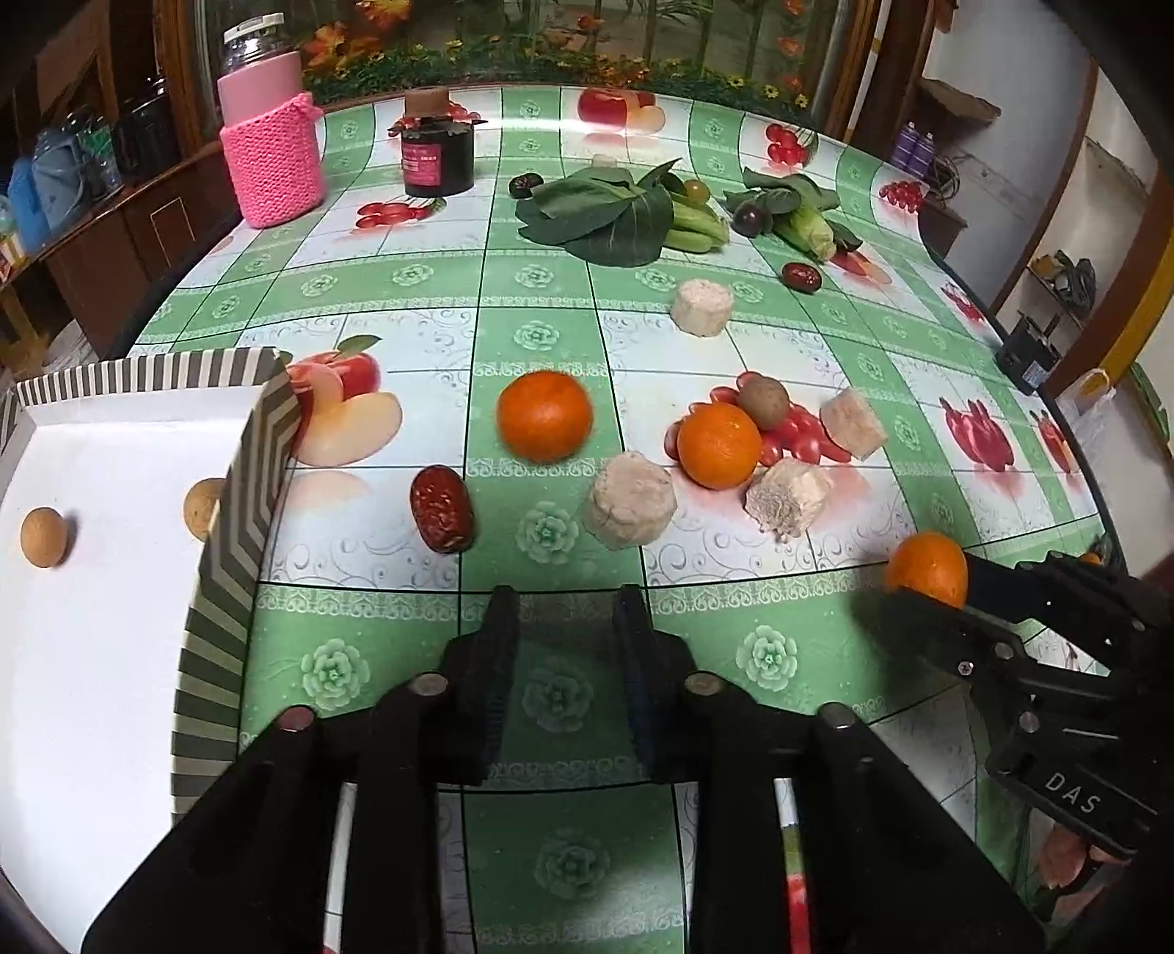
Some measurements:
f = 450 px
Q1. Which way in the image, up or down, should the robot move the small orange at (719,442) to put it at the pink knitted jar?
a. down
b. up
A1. b. up

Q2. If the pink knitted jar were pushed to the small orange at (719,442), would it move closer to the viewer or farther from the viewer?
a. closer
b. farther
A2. a. closer

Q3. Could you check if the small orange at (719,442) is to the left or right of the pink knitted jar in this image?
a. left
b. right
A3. b. right

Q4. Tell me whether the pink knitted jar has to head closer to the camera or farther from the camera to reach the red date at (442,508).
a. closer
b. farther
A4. a. closer

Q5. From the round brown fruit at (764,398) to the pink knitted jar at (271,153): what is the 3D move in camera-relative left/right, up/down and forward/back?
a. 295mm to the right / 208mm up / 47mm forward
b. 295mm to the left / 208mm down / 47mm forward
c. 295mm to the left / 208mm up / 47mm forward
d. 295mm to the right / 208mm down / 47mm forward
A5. c. 295mm to the left / 208mm up / 47mm forward

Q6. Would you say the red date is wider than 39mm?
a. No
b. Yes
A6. a. No

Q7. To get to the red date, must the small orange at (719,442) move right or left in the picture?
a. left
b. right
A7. a. left

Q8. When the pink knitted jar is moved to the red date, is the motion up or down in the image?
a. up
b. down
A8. b. down

